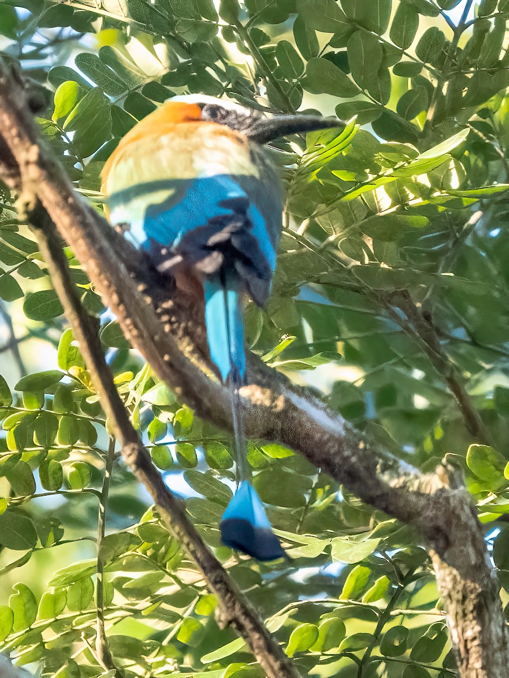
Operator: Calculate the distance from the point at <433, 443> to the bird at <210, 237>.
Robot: about 17.9 cm
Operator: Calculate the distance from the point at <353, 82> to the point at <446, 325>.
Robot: about 15.3 cm
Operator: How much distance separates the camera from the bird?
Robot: about 50.2 cm
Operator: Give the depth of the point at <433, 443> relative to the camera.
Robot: about 56.2 cm
